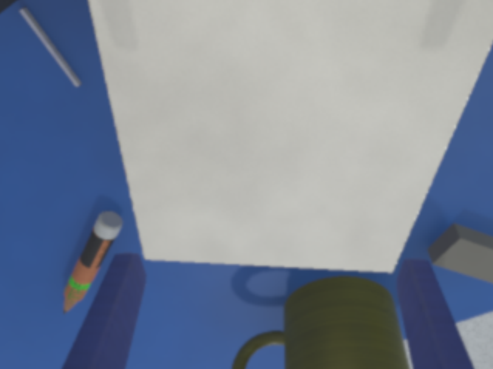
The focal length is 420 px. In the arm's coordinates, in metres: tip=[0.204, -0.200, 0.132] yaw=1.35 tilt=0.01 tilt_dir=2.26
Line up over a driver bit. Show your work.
Driver bit: at (50, 45)
Where the gripper would land: (271, 173)
Gap right in the image: about -0.091 m
Gap up in the image: about 0.028 m
Image right, in the arm's axes = (cos(yaw), sin(yaw)) = (cos(1.35), sin(1.35)) = (0.219, 0.976)
Image up, in the arm's axes = (-sin(yaw), cos(yaw)) = (-0.976, 0.219)
Move = gap right * image right + gap up * image up = -0.091 * (0.219, 0.976) + 0.028 * (-0.976, 0.219) = (-0.047, -0.083) m
Target = tip + move = (0.204, -0.200) + (-0.047, -0.083) = (0.157, -0.283) m
Distance to move = sqrt((-0.047)^2 + (-0.083)^2) = 0.095 m
Lined up before the move (within 0.02 m)? 0.095 >= 0.02, so no
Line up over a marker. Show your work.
Marker: at (91, 257)
Where the gripper would land: (271, 173)
Gap right in the image: about -0.105 m
Gap up in the image: about -0.092 m
Image right, in the arm's axes = (cos(yaw), sin(yaw)) = (cos(1.35), sin(1.35)) = (0.219, 0.976)
Image up, in the arm's axes = (-sin(yaw), cos(yaw)) = (-0.976, 0.219)
Move = gap right * image right + gap up * image up = -0.105 * (0.219, 0.976) + (-0.092) * (-0.976, 0.219) = (0.067, -0.123) m
Target = tip + move = (0.204, -0.200) + (0.067, -0.123) = (0.271, -0.323) m
Distance to move = sqrt(0.067^2 + (-0.123)^2) = 0.140 m
Lined up before the move (within 0.02 m)? 0.140 >= 0.02, so no
